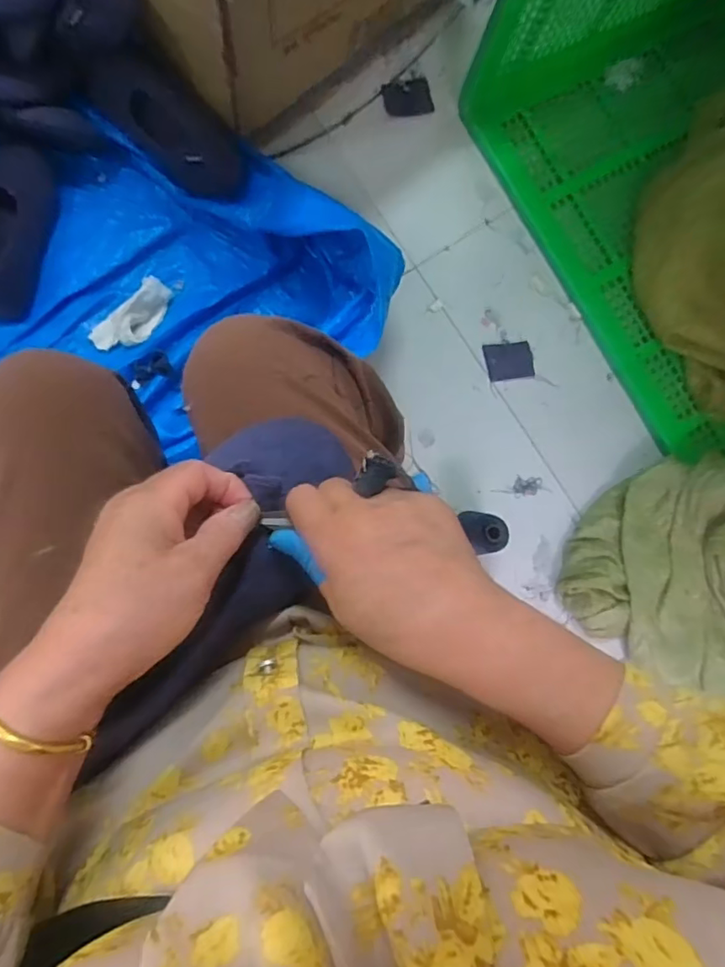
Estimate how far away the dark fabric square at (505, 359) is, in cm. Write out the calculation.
Edges: (485, 364), (533, 357)
Real size ≈ 7.9 cm
Size in the image = √((533 - 485)² + (364 - 357)²) = 49 px
Focal length ≈ 560 px
Distance from the camera = focal length × real size / size in the image = 560 × 7.9 / 49 = 90.3 cm
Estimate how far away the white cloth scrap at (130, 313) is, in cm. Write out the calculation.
Edges: (99, 350), (167, 286)
Real size ≈ 13.7 cm
Size in the image = √((167 - 99)² + (350 - 286)²) = 93 px
Distance from the camera = focal length × real size / size in the image = 560 × 13.7 / 93 = 82.5 cm
